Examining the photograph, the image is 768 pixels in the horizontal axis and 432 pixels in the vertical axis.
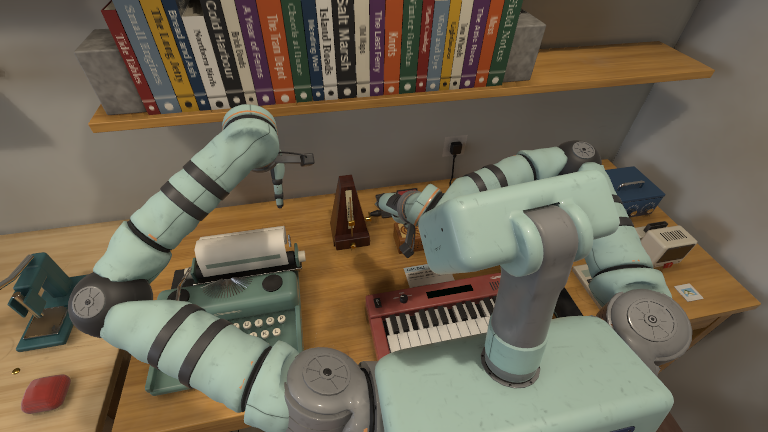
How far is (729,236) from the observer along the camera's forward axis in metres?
1.104

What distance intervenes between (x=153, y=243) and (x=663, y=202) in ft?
4.897

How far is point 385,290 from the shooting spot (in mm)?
1013

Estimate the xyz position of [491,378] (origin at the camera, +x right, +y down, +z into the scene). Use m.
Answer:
(0.126, 0.190, 0.445)

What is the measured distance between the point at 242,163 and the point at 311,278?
56.0 centimetres

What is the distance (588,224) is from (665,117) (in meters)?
1.217

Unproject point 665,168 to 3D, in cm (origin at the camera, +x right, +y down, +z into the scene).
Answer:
(94.3, -15.9, 127.5)

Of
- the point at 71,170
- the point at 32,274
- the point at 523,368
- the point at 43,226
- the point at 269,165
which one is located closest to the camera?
the point at 523,368

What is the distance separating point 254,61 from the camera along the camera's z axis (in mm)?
756

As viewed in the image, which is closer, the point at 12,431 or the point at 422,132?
the point at 12,431

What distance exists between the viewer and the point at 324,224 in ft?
3.880

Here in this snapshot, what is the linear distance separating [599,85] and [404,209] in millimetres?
645

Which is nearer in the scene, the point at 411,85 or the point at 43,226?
the point at 411,85

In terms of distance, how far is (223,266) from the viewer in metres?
0.903

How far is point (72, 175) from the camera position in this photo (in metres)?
1.058

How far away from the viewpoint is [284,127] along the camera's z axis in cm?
109.4

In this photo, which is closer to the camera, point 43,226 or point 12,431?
point 12,431

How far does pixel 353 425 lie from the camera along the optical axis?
43.4 centimetres

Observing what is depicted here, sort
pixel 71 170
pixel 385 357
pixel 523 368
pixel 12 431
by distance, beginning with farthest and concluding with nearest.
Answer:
pixel 71 170
pixel 12 431
pixel 385 357
pixel 523 368

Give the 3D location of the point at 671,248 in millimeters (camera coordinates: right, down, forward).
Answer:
(771, 87, 1020)

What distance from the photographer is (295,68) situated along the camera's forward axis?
0.782m

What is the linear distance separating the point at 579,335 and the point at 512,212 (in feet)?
0.849

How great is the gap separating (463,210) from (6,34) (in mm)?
1062
